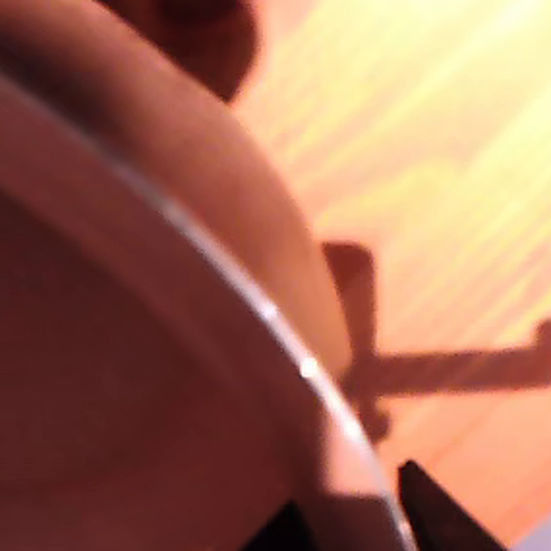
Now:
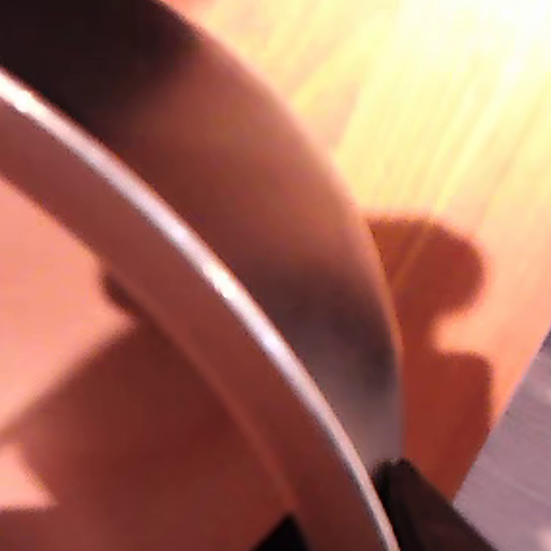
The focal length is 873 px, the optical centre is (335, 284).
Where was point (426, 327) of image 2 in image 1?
hidden
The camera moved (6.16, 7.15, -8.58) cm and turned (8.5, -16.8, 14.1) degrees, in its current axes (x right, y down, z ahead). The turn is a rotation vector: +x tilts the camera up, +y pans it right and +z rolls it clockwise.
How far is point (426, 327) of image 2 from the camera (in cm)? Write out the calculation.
In image 1: hidden, so can't triangulate
Depth ≈ 29.1 cm
